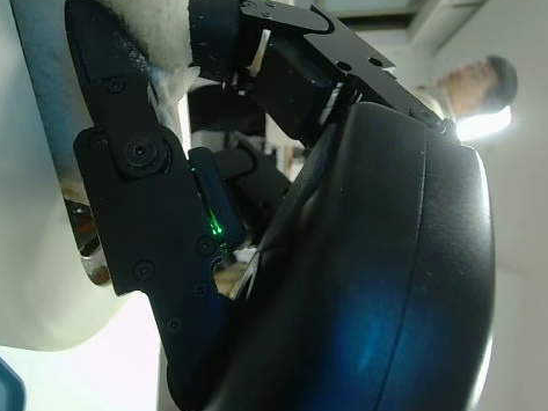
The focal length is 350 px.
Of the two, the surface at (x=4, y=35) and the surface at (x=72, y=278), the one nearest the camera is the surface at (x=4, y=35).
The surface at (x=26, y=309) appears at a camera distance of 9.0 centimeters.
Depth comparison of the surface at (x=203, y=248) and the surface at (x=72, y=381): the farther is the surface at (x=72, y=381).
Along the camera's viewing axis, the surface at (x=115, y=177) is 7.2 centimeters out.
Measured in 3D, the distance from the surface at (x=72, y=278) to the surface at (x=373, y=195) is 8.9 centimeters.
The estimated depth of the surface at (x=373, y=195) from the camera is 6.2 centimeters.
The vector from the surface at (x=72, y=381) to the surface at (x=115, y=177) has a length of 38.4 centimeters.
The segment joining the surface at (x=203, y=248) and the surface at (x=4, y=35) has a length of 6.4 centimeters.
